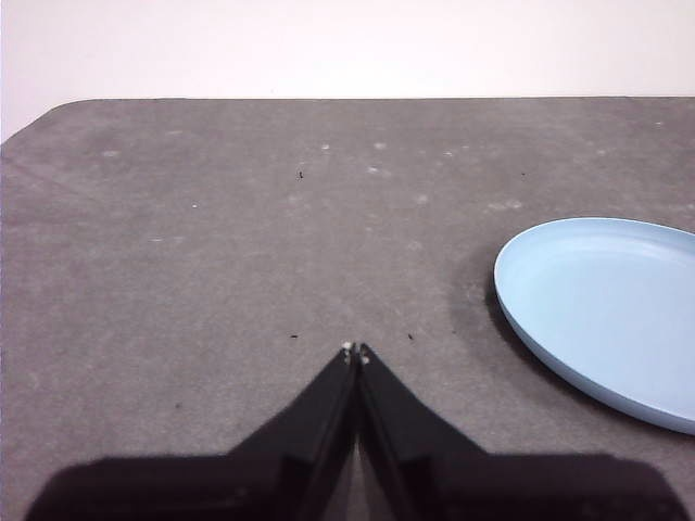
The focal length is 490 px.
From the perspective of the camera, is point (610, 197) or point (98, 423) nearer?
point (98, 423)

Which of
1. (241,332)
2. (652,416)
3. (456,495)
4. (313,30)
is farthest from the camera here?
(313,30)

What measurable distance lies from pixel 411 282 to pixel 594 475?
0.304m

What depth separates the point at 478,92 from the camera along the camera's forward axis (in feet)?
2.513

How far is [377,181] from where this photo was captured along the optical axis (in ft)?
1.655

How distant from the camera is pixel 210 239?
40.2 centimetres

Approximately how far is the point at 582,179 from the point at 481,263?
0.214 meters

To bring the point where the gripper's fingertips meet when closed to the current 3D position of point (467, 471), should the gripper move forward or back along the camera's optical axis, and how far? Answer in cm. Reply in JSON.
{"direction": "back", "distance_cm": 7.8}

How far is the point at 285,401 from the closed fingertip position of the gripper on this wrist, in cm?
14.6

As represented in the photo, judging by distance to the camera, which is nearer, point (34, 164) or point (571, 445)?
point (571, 445)

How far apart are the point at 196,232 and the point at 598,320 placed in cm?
31.0

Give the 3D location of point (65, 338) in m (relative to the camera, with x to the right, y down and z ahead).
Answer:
(-0.177, 0.047, 0.303)

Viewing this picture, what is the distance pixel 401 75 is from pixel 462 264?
1.508 feet

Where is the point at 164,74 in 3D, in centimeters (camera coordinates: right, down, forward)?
(-27.6, -27.0, 71.6)

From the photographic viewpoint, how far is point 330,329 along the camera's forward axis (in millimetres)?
313

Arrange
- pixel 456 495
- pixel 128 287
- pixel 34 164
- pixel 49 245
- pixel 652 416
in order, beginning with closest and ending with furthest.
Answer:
pixel 456 495
pixel 652 416
pixel 128 287
pixel 49 245
pixel 34 164

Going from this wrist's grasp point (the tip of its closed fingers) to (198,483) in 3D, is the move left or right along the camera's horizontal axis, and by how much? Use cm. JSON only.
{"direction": "left", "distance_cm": 1.7}

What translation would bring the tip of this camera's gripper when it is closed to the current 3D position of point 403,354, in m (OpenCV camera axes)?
(0.029, 0.029, 0.164)

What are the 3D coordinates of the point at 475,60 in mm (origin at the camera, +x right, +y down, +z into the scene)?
(178, -301, 740)

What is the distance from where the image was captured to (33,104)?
72.3cm

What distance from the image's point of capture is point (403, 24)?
70.7 cm

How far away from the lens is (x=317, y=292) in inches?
13.62

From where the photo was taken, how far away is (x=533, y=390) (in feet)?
0.906

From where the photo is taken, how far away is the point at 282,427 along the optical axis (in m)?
0.087

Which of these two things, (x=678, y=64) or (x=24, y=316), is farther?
(x=678, y=64)

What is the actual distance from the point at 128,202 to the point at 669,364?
1.441 feet

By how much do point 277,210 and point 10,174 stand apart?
288 millimetres
